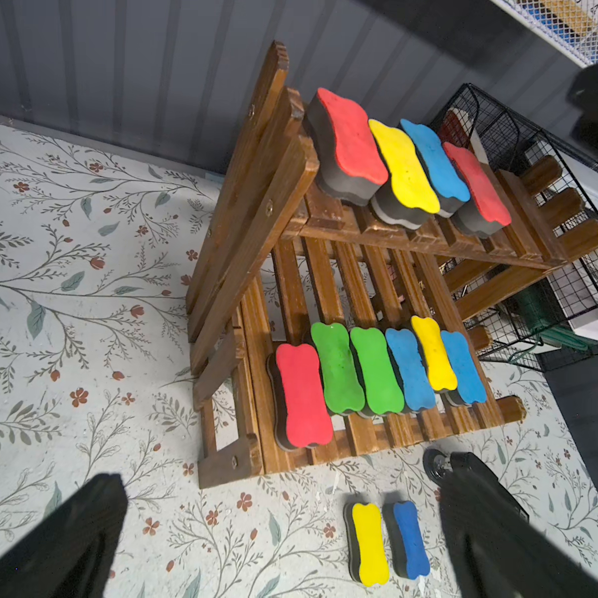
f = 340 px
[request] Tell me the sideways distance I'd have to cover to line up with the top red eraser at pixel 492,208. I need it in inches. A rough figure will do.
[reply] 6 in right
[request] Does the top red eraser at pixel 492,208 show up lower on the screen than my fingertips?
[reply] no
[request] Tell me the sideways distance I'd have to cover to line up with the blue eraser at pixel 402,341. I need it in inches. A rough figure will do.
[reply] 4 in right
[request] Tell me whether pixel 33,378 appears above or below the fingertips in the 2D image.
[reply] above
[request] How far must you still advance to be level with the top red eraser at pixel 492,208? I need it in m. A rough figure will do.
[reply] 0.17 m
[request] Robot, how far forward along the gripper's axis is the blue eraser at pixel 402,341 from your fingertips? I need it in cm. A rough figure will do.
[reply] 19 cm
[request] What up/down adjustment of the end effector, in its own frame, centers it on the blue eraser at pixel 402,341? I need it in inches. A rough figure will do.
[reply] 3 in down
